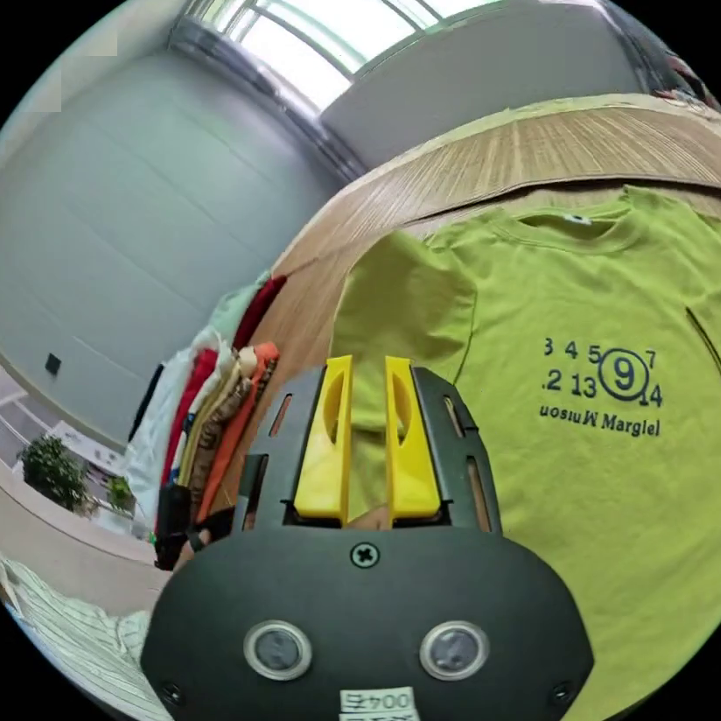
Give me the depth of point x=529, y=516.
0.096 metres.

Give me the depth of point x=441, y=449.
0.071 metres.

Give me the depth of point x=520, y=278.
0.181 metres.

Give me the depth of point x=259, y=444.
0.075 metres.

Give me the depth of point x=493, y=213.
0.233 metres.

